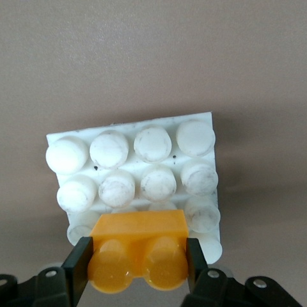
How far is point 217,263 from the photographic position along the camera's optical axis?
0.236 meters

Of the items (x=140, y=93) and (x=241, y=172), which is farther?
(x=241, y=172)

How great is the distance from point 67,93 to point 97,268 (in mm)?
126

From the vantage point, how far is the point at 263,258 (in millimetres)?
236

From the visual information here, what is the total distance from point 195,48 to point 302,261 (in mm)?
224

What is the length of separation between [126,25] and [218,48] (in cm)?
7.0

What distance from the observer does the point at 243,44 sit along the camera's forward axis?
0.184 metres

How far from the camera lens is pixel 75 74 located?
186 millimetres

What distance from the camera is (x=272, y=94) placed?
195 mm

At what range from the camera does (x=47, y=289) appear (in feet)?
0.327

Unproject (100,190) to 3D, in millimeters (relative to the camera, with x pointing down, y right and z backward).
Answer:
(28, -41, -189)

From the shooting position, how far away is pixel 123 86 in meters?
0.189

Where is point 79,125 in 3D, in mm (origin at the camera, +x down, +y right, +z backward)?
(-22, -59, -197)

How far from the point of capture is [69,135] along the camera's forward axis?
0.628 ft

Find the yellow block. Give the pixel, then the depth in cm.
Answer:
[139, 246], 15.4 cm

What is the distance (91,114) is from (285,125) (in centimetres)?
15.7

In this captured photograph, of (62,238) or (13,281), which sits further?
(62,238)
